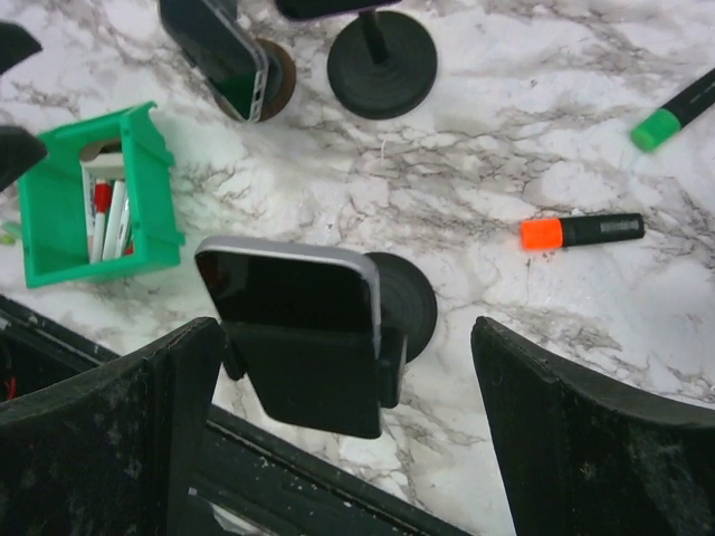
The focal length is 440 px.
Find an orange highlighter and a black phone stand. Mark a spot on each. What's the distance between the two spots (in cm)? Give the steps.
Orange highlighter: pixel (550, 233), depth ≈ 39.4 cm
Black phone stand: pixel (383, 55), depth ≈ 42.0 cm
Offset across the image ≈ 23.0 cm
Depth offset = 42.0 − 39.4 = 2.6 cm
Straight-line distance = √(offset across the image² + depth offset²) = √(23.0² + 2.6²) = 23.1 cm
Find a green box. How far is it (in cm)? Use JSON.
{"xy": [50, 189], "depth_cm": 43.5}
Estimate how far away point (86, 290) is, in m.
0.473
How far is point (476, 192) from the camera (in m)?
0.424
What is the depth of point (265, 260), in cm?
15.6
